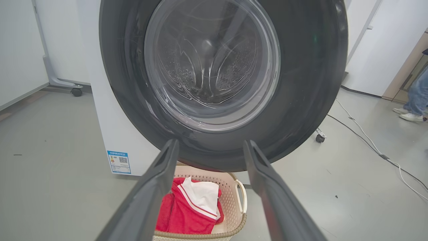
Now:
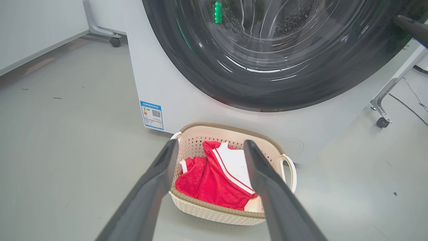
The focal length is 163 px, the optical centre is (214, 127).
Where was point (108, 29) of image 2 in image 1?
[69, 81]
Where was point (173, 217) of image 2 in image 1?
out of view
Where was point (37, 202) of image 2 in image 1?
out of view
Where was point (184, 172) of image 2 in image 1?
hidden
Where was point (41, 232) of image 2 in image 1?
out of view
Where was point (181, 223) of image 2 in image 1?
out of view
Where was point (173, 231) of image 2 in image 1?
out of view
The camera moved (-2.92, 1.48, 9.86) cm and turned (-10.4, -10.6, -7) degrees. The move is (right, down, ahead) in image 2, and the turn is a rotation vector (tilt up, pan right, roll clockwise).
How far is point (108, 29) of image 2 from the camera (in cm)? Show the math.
Same point in image 1: (69, 81)
Lens distortion: too large to triangulate
Depth ≈ 94.7 cm
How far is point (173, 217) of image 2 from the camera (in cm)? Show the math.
Same point in image 1: out of view, so can't triangulate
Depth ≈ 37.1 cm
